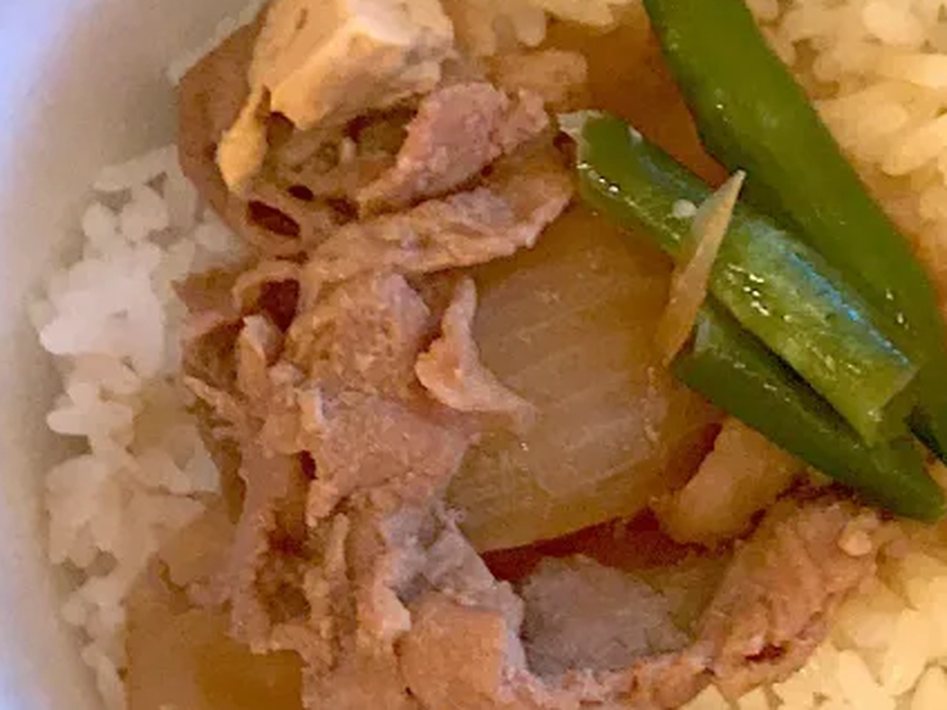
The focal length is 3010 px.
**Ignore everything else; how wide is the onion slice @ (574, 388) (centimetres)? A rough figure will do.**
2 centimetres.

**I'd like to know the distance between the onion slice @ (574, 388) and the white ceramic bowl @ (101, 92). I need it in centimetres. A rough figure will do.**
5 centimetres.

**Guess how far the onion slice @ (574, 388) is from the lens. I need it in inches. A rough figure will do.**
11 inches.

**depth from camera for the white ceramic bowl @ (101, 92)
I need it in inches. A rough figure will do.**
11 inches.

